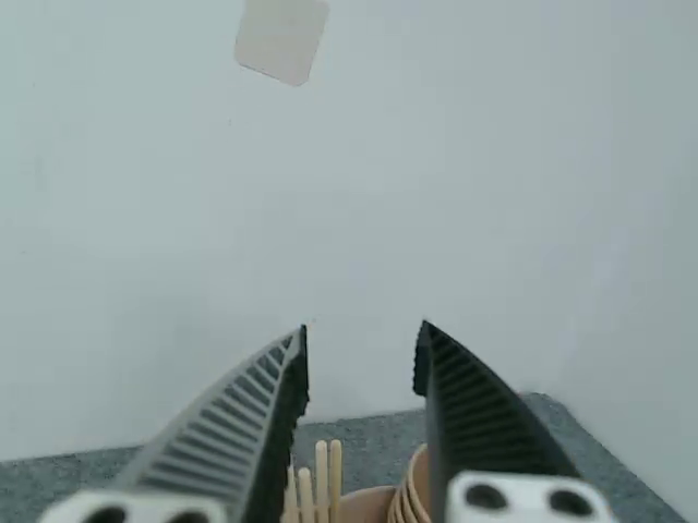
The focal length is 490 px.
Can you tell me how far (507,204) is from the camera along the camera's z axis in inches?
21.30

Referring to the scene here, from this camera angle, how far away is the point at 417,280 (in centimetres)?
52.8

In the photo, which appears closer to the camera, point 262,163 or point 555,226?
point 262,163

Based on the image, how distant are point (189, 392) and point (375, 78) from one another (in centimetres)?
32.1

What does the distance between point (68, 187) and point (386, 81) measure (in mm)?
252

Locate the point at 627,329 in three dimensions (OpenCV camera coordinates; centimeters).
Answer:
(38.2, 9.1, 67.4)

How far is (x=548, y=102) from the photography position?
0.503 m

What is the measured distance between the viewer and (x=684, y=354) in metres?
0.620

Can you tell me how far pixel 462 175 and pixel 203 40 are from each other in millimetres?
274

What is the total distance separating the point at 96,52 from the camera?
0.304 meters

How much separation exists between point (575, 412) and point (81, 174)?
2.325 feet

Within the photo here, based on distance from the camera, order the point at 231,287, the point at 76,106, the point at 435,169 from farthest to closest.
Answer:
the point at 435,169 > the point at 231,287 > the point at 76,106

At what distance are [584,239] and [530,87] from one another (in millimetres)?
245

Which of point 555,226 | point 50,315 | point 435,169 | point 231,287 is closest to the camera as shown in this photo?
point 50,315

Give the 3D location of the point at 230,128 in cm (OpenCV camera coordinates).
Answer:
(-8.5, -9.9, 36.2)

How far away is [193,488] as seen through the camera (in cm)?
7.8

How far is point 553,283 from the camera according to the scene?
0.651 m

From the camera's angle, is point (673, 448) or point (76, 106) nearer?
point (76, 106)

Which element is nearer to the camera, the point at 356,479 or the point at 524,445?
the point at 524,445

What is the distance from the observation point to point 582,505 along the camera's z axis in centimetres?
7.2

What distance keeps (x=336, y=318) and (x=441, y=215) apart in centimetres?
15.0

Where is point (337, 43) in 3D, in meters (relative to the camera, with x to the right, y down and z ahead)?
(-0.007, -0.165, 0.372)

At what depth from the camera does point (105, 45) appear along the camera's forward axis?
304 mm
